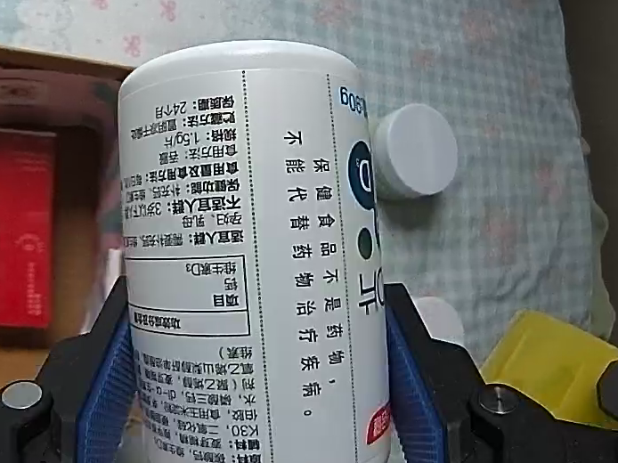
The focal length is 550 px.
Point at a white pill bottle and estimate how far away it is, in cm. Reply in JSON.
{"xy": [255, 288], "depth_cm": 8.3}
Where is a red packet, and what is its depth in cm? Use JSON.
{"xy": [14, 230], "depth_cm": 26.2}
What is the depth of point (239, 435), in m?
0.081
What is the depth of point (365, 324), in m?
0.089
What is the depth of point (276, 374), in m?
0.082
